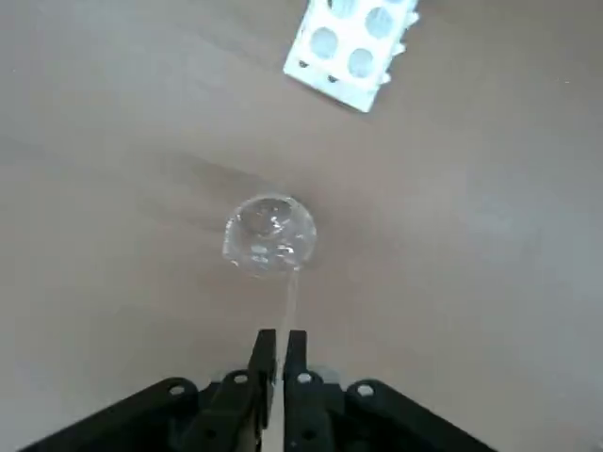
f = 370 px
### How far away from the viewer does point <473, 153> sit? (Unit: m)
0.436 m.

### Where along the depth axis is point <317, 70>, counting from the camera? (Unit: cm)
37.4 cm.

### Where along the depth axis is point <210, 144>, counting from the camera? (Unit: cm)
38.3 cm.

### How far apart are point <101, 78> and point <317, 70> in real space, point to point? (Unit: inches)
8.3 in.

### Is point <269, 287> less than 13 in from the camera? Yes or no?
No.

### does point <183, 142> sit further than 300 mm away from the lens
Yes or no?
Yes.

